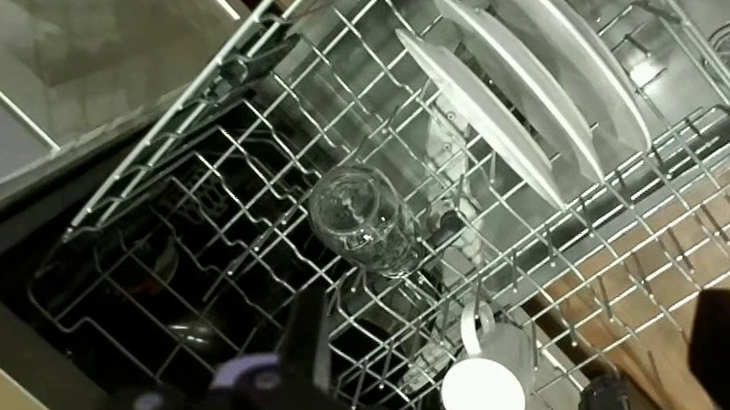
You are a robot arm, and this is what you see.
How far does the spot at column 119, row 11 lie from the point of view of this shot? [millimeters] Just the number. 844
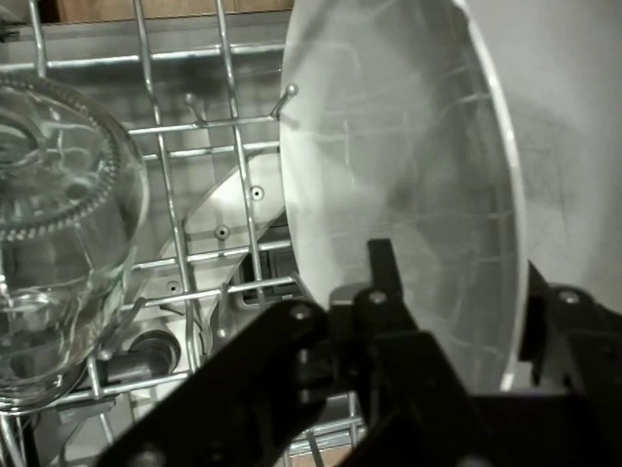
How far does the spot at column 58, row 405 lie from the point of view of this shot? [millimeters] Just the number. 270
